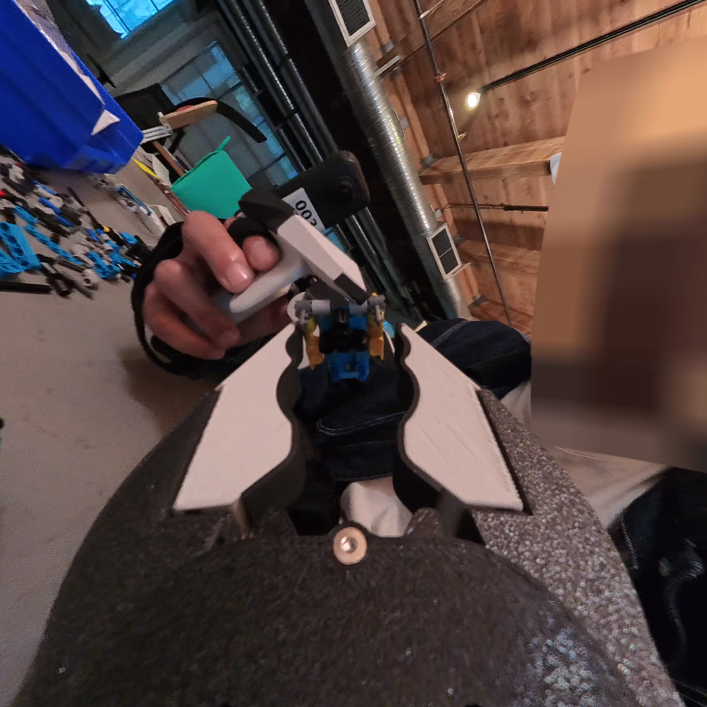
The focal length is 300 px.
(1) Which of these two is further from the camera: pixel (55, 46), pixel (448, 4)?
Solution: pixel (448, 4)
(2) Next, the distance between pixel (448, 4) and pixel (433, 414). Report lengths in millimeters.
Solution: 3513 mm
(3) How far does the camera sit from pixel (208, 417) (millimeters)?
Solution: 82 mm
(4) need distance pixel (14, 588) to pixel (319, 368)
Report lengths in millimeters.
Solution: 358 mm
